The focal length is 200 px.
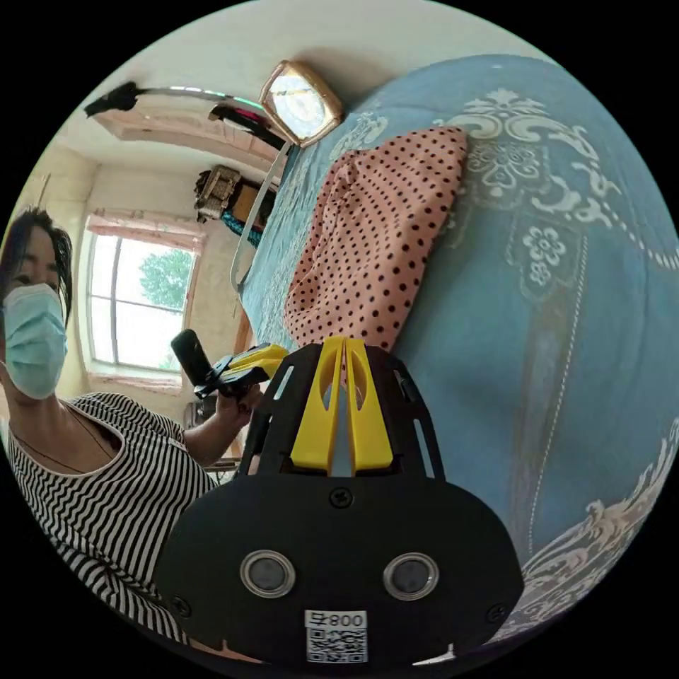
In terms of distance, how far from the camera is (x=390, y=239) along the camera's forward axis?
0.19 metres

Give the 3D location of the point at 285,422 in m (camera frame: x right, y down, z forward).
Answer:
(-0.021, 0.029, 0.070)

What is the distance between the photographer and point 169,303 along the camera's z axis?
2.39 meters

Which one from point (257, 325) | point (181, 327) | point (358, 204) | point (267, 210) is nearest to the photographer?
point (358, 204)

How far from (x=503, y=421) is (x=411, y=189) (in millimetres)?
243

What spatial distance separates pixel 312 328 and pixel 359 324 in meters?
0.09

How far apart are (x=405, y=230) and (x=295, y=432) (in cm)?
19.4

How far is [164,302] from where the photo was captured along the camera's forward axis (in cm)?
233.6

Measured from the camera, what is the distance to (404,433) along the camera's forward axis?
0.221 feet

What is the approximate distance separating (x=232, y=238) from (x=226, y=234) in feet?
0.34

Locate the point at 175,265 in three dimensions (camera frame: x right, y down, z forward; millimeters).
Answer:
(-2424, -1173, 2150)

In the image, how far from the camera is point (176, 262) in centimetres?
213.7

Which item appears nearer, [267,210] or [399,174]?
[399,174]

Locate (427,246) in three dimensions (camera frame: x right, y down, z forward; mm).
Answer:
(83, -96, 168)

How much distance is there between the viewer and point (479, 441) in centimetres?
12.2

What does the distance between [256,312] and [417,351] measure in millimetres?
623

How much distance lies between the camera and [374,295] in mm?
195

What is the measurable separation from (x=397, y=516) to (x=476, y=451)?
12.8 centimetres

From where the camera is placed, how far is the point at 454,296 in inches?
6.20

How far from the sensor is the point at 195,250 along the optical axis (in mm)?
2100

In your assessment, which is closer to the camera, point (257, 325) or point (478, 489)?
point (478, 489)

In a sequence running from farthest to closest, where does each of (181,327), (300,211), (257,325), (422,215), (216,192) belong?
(181,327) → (216,192) → (257,325) → (300,211) → (422,215)

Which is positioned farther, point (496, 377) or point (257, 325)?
point (257, 325)
